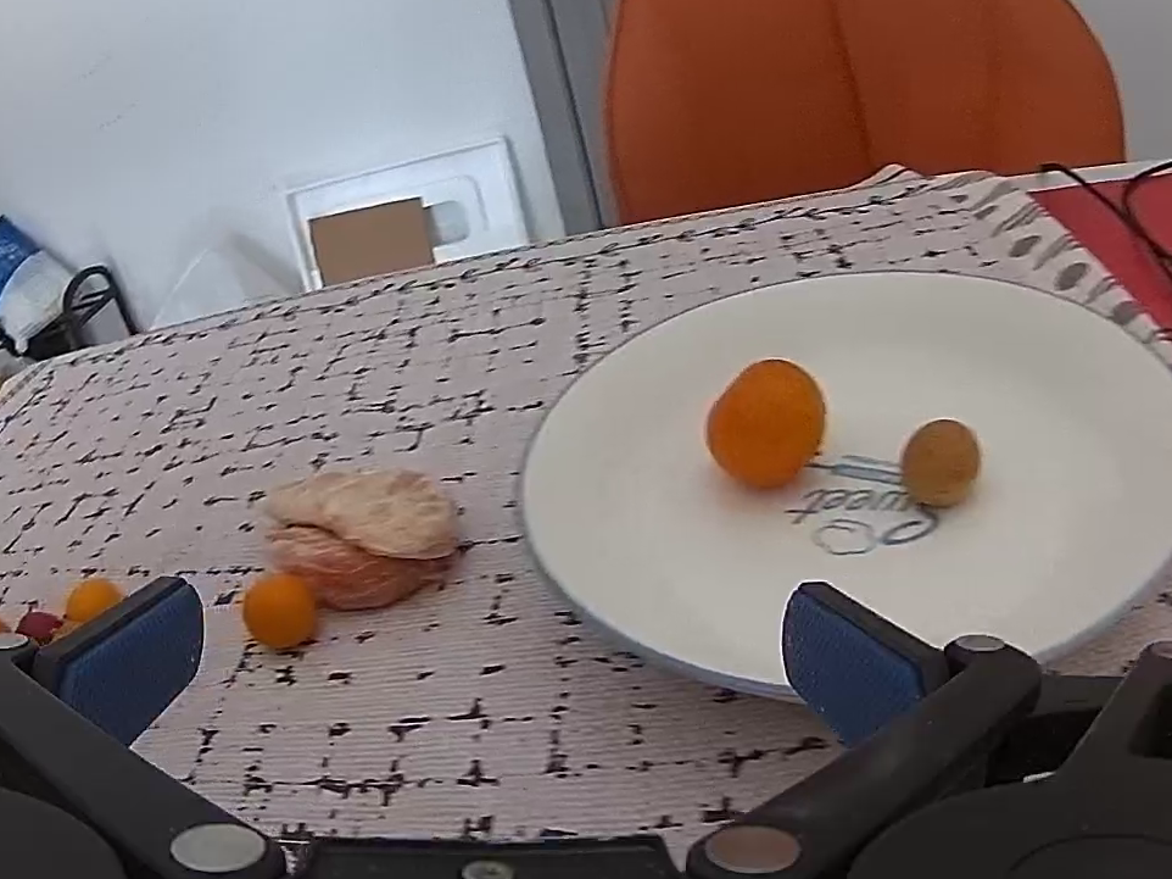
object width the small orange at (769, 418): 3.4 centimeters
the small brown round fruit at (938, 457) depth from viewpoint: 24.6 centimeters
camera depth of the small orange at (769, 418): 26.8 centimeters
